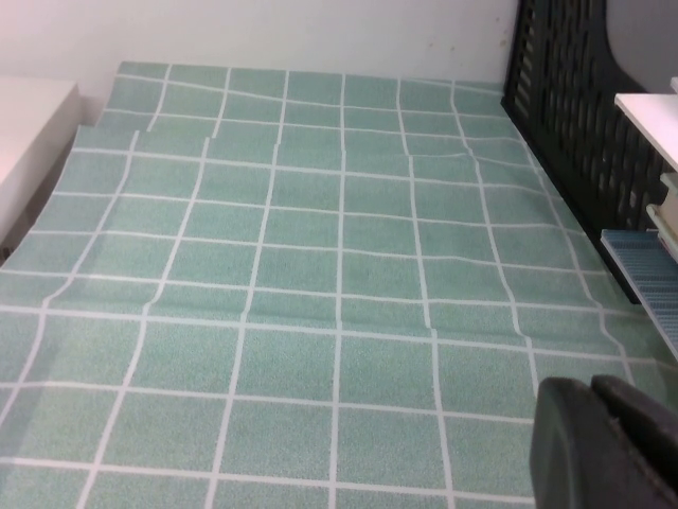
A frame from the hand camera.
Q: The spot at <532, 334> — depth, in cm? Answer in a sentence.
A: In this image, the depth of the spot at <532, 334> is roughly 35.1 centimetres.
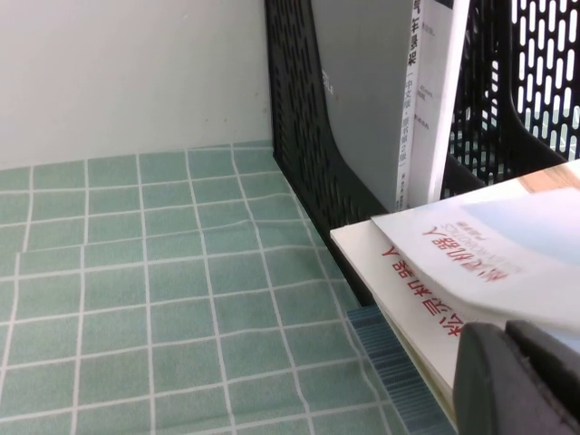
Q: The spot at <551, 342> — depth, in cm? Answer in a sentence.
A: In this image, the depth of the spot at <551, 342> is roughly 10.3 centimetres.
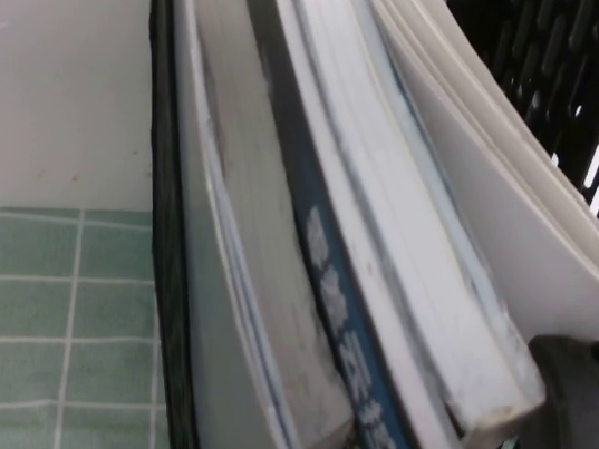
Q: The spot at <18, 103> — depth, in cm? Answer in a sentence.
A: In this image, the depth of the spot at <18, 103> is roughly 40.3 centimetres.
